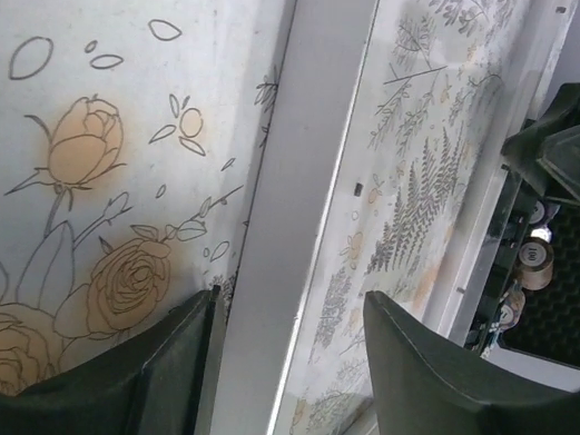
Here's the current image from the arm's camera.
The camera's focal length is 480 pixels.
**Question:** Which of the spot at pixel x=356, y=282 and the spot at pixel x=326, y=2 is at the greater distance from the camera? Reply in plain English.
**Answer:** The spot at pixel x=356, y=282 lies farther out.

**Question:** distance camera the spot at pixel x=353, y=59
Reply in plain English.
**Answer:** That's 13.3cm.

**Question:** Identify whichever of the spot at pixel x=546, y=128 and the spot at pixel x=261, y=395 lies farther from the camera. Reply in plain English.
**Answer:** The farther one is the spot at pixel x=546, y=128.

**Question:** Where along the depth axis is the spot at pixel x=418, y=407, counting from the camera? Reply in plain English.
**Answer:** The depth is 7.9cm.

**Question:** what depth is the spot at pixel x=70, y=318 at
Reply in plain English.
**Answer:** It's about 11.0cm away.

